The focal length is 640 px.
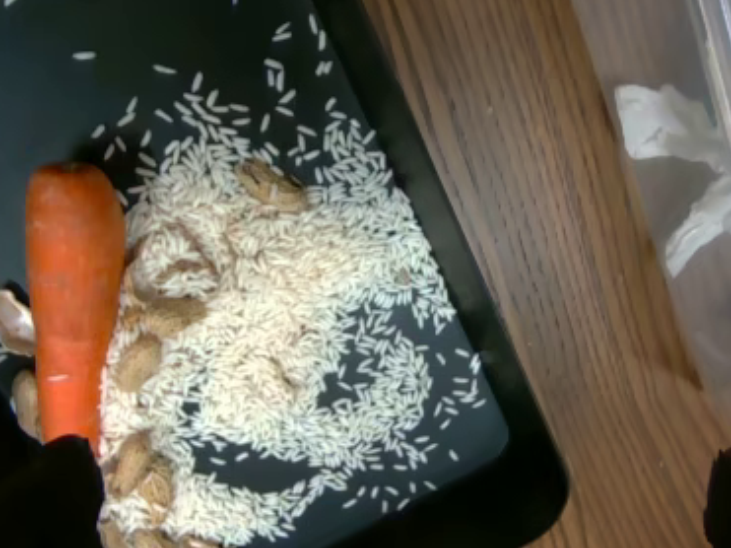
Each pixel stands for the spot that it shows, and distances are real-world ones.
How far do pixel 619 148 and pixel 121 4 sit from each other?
0.190 m

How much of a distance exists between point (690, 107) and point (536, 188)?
0.229ft

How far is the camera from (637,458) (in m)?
0.301

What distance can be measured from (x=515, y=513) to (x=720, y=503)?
0.610ft

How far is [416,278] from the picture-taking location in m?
0.254

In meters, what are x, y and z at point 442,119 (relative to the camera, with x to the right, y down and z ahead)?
(0.029, -0.058, 0.236)

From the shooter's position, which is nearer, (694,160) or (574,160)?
(694,160)

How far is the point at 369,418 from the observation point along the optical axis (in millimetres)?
271

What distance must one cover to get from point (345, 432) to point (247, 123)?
132 millimetres

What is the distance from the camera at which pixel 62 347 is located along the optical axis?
0.219 metres

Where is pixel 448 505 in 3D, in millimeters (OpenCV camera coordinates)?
(37, 102, 284)

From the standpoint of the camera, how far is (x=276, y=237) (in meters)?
0.239

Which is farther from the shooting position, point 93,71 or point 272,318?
point 272,318

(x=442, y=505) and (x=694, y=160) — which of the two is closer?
(x=694, y=160)

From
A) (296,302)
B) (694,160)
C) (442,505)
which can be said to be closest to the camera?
(694,160)

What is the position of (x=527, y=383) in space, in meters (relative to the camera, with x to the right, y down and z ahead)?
(0.068, 0.046, 0.265)

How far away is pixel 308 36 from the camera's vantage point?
0.721 feet

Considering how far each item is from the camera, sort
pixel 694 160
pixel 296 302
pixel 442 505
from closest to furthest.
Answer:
pixel 694 160 < pixel 296 302 < pixel 442 505

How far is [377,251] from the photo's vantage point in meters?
0.247

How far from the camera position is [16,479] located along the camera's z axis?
0.081 m

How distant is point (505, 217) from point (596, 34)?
76 millimetres

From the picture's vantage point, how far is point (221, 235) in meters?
0.235

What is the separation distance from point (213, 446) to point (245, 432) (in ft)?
0.045
